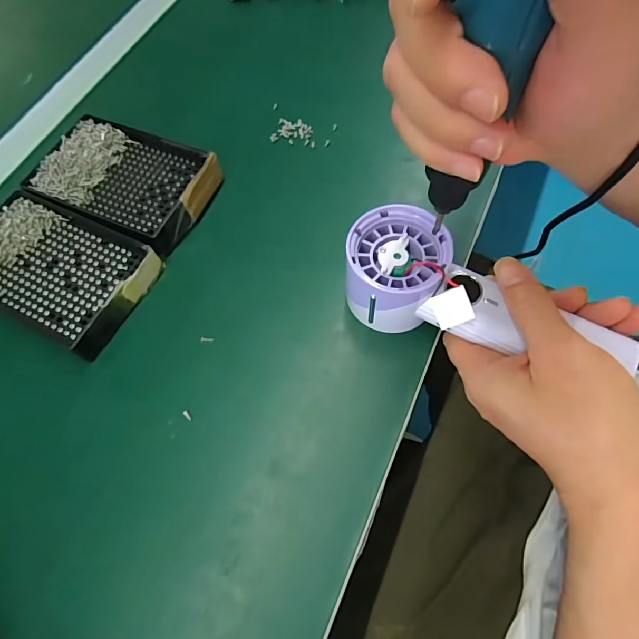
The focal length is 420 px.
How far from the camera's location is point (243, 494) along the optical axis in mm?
253

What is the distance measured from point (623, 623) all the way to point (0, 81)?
197.9 centimetres

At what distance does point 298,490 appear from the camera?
0.249 metres

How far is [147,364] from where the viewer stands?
0.938 ft

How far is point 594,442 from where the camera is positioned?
19.4 cm

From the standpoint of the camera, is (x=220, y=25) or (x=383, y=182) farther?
(x=220, y=25)

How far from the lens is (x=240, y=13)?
1.504ft

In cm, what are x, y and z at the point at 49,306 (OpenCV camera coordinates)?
(-19.2, -0.9, 29.9)

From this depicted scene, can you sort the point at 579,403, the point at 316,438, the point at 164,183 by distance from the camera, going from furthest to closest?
the point at 164,183 > the point at 316,438 > the point at 579,403

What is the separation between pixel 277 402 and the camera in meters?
0.278

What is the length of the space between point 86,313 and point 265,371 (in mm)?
133

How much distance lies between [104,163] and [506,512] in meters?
0.444

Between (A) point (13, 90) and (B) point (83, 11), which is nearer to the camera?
(B) point (83, 11)

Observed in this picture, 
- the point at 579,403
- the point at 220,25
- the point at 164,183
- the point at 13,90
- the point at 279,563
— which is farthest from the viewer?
the point at 13,90

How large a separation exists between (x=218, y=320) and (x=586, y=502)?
0.783 feet

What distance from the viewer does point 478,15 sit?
138 mm

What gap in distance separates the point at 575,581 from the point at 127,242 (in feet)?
1.112

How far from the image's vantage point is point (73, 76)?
1.355 feet

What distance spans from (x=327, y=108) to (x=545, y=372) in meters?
0.298

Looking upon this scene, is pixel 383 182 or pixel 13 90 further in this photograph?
pixel 13 90

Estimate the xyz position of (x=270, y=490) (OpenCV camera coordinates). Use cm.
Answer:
(-2.9, 10.2, 25.2)

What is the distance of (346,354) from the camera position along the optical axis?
0.289 meters

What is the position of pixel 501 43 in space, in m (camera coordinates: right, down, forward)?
(0.062, -0.094, 0.143)
